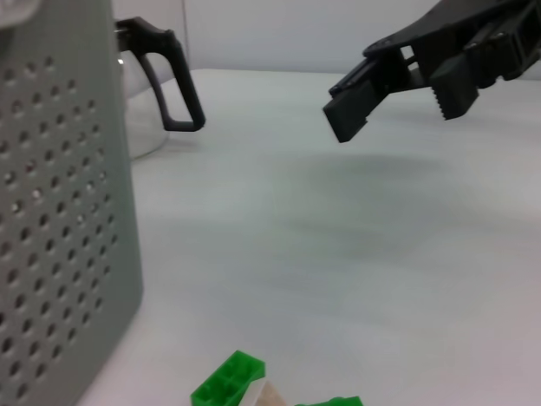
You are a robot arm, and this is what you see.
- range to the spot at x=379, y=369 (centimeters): 24
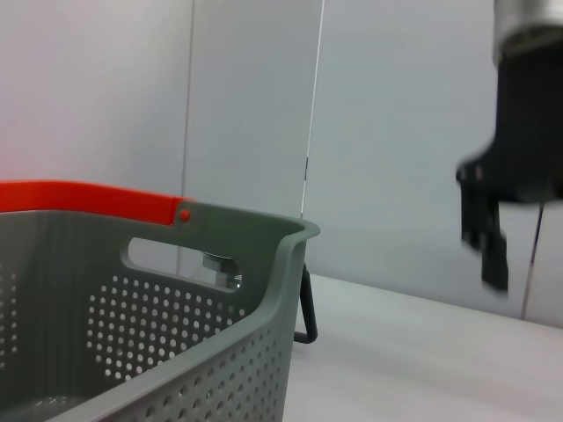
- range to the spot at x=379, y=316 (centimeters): 78
